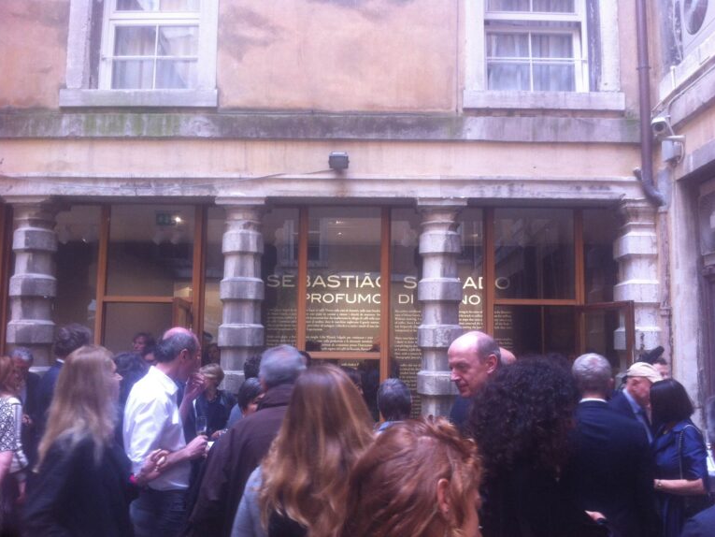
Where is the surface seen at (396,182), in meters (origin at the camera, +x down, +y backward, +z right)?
(-0.95, -7.75, 0.44)

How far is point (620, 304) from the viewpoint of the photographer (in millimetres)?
7514

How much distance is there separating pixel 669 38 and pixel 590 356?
17.5 feet

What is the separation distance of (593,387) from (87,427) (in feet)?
8.11

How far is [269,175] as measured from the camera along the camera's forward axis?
7770 millimetres

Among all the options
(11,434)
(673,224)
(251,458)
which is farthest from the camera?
(673,224)

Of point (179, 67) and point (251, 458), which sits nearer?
point (251, 458)

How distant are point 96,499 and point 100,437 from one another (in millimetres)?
273

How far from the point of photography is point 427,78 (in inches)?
312

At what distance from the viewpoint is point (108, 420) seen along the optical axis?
3.35 meters

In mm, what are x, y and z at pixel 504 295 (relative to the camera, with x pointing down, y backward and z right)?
(318, -8319, 1753)

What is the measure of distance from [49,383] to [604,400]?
398 cm

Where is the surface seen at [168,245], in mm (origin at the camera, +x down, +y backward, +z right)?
(-278, -8447, -2289)

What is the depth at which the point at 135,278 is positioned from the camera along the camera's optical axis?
330 inches

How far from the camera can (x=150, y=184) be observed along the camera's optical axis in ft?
25.5

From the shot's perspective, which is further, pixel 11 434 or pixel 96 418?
pixel 11 434

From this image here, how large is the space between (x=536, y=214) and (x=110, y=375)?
6.11m

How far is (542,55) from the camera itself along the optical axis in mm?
8303

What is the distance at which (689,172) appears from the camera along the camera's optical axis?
22.9 ft

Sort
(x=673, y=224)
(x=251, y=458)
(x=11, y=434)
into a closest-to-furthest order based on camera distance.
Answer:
1. (x=251, y=458)
2. (x=11, y=434)
3. (x=673, y=224)

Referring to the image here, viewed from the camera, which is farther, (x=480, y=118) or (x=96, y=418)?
(x=480, y=118)

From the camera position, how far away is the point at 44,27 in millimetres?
7983

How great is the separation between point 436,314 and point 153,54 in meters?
4.53
